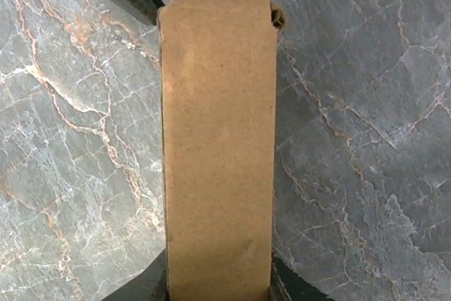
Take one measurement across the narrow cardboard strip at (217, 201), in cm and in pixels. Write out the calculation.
Real size: about 2.5 cm
Endpoints: (166, 202), (272, 200)
Size in pixels = sqrt((272 - 166)^2 + (202 - 200)^2) = 106 px
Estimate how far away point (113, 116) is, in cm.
17.6
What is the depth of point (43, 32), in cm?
17.1
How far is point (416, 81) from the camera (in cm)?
16.0
